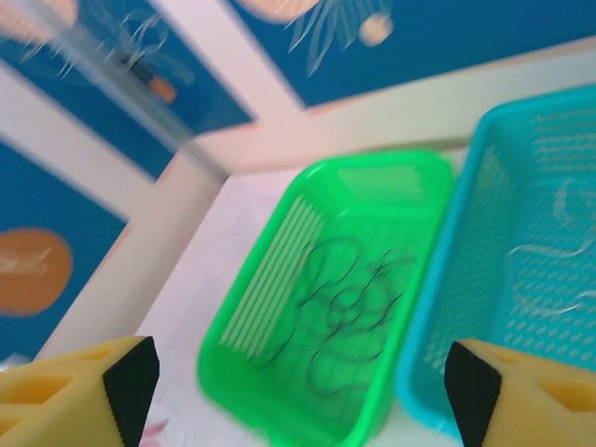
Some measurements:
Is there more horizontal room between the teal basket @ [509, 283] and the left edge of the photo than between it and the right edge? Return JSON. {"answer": "yes"}
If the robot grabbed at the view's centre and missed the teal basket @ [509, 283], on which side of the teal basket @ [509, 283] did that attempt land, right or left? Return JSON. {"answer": "left"}
